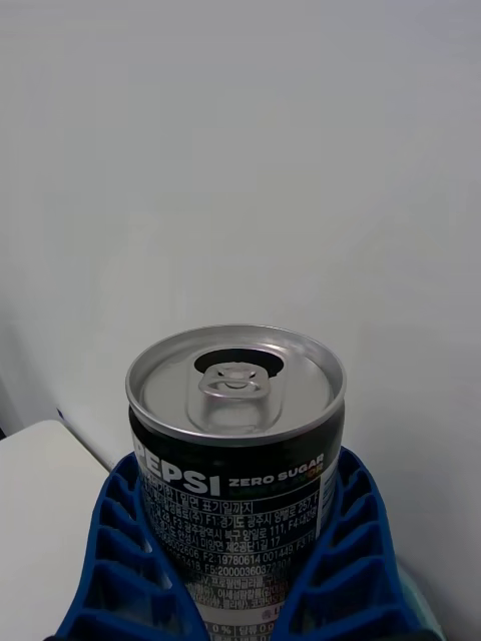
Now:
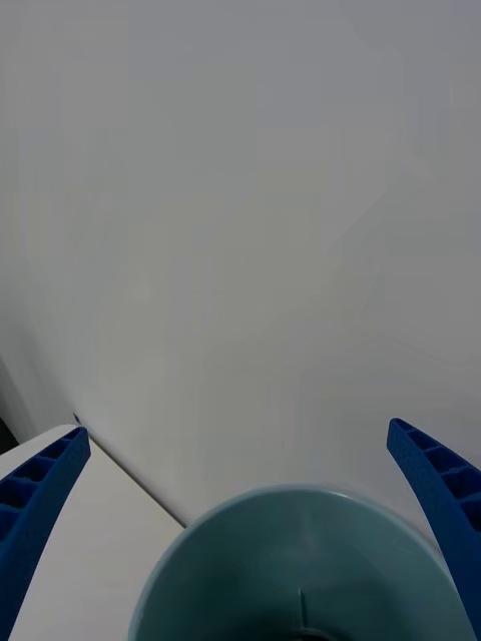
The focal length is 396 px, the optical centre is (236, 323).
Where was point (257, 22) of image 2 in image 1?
[250, 39]
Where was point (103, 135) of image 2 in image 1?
[94, 138]
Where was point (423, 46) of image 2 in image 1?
[415, 80]
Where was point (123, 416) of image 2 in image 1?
[111, 416]
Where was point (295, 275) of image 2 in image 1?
[282, 295]
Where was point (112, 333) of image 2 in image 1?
[101, 334]
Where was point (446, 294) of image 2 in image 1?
[431, 327]
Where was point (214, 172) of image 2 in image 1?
[205, 186]
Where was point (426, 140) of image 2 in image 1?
[416, 174]
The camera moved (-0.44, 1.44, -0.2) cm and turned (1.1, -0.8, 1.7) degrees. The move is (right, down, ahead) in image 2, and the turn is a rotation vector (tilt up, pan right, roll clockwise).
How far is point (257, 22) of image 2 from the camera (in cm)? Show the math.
In image 1: (250, 39)
Lens distortion: too large to triangulate
Estimated depth ≈ 17.9 cm
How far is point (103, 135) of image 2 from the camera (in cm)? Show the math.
In image 1: (94, 138)
Lens distortion: small
With the camera's turn undone = (94, 138) rotated by (-1.1, 0.8, -1.7) degrees = (96, 152)
Shift in y = 152 - 135 = 17 px
Pixels from centre = 152 - 323 = -171 px
Depth = (focal length × move down - pixels from centre × move ahead) / shift = (396 × 1.44 - (-171) × (-0.2)) / 17 = (570.24 - 34.2) / 17 = 536.04 / 17 = 31.5 cm
